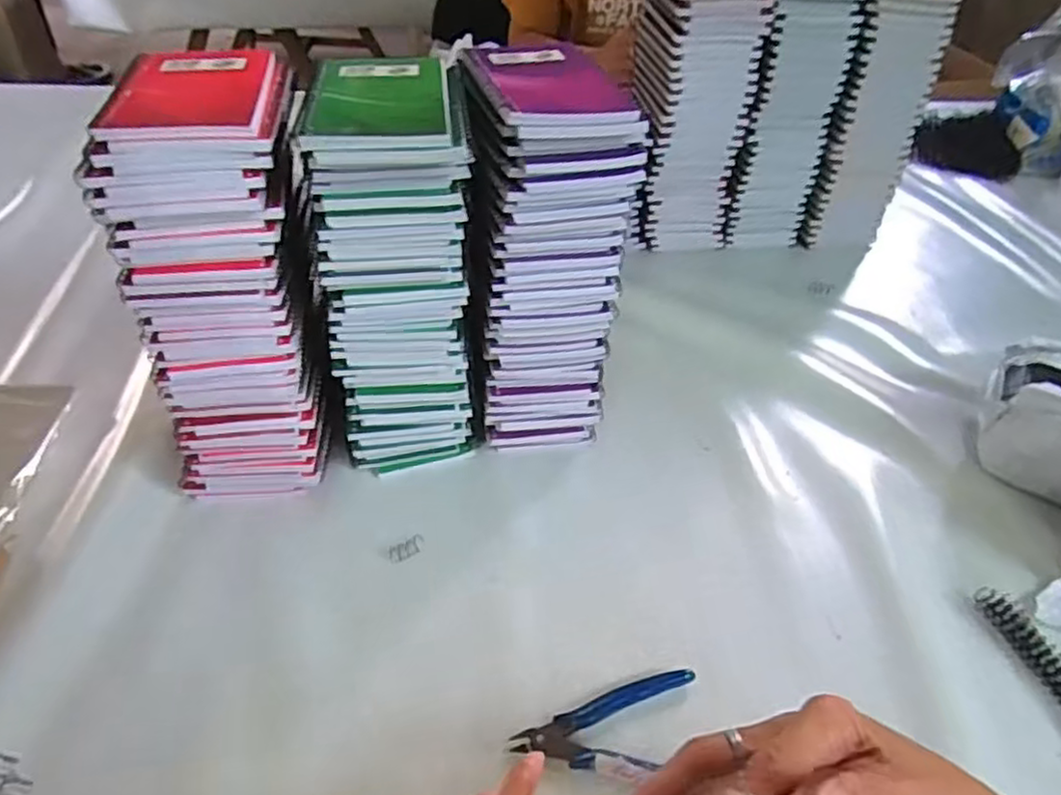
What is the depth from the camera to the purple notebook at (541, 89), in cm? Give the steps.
Edges: (462, 57), (639, 116)
Physical size parallel to the image plane ≈ 12.0 cm
Size in pixels = √((639 - 462)² + (116 - 57)²) = 187 px
Focal length ≈ 710 px
Depth = focal length × physical size / size in pixels = 710 × 12.0 / 187 = 45.6 cm
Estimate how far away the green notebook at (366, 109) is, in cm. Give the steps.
Edges: (298, 131), (452, 125)
Physical size parallel to the image plane ≈ 9.2 cm
Size in pixels = √((452 - 298)² + (131 - 125)²) = 154 px
Depth = focal length × physical size / size in pixels = 710 × 9.2 / 154 = 42.4 cm
